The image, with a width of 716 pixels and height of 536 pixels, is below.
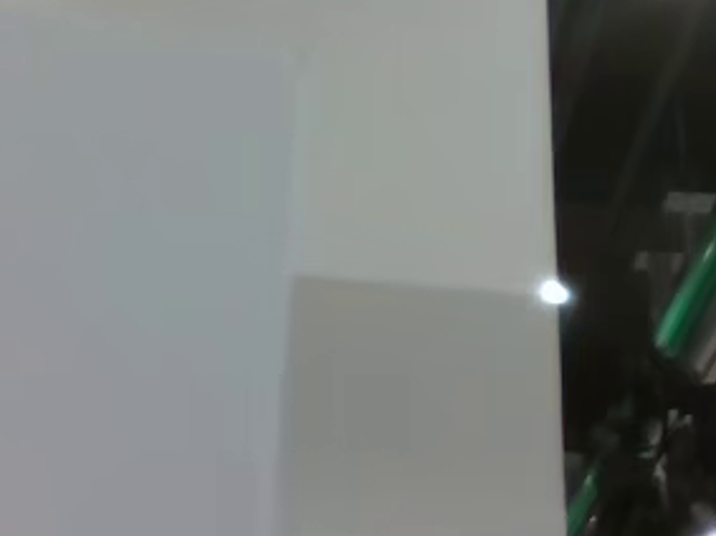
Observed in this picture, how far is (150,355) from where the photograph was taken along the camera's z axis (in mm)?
858

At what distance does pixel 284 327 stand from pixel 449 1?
136.3 cm

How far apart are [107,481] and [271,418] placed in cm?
9.7

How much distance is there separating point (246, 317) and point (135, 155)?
0.121m

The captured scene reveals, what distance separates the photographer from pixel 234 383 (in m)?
0.860

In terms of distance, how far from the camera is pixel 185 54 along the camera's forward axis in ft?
3.104

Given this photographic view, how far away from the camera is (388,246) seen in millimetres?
1953

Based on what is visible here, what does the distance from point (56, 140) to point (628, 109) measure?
4143mm

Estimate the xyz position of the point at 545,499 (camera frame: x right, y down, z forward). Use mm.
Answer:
(221, 274, 1861)

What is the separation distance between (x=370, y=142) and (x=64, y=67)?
112.1cm

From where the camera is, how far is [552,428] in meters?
1.897

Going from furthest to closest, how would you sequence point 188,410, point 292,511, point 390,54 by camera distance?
point 390,54 > point 292,511 > point 188,410

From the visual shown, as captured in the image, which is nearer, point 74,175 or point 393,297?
point 74,175

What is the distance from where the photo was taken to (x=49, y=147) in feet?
2.959

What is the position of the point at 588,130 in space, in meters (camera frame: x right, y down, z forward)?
(0.745, -0.448, 5.002)

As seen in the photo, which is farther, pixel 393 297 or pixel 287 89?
pixel 393 297

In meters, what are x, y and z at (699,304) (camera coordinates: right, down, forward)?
(1.063, 0.112, 4.873)

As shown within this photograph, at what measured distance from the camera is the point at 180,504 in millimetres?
825

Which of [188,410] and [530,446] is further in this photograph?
[530,446]

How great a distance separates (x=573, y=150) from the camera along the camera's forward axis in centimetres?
510.8

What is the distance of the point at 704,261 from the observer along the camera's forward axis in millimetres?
4809

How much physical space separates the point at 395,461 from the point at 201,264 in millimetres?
975

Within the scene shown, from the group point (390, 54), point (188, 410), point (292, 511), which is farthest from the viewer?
point (390, 54)
